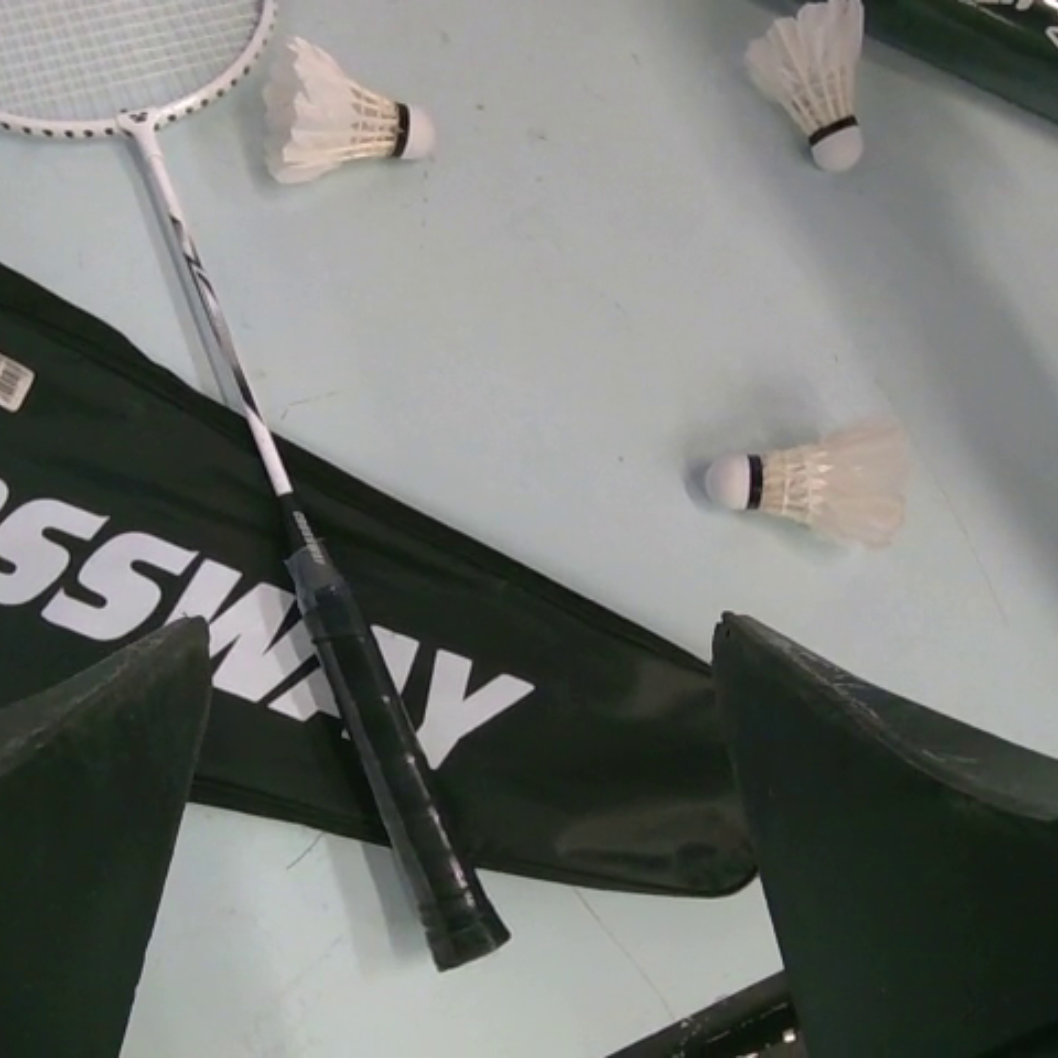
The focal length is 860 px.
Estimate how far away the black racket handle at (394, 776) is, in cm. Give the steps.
True span ≈ 17.2 cm
Opposite edges: (294, 555), (476, 957)
Span in pixels = √((476 − 294)² + (957 − 555)²) = 441 px
Distance from the camera = focal length × true span ÷ span in pixels = 860 × 17.2 ÷ 441 = 33.5 cm
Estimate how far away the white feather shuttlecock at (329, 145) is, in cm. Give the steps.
True span ≈ 5.3 cm
Opposite edges: (307, 182), (364, 88)
Span in pixels = √((364 − 307)² + (182 − 88)²) = 110 px
Distance from the camera = focal length × true span ÷ span in pixels = 860 × 5.3 ÷ 110 = 41.4 cm
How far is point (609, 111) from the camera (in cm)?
48.5
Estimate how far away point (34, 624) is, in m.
0.353
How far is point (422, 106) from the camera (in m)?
0.468
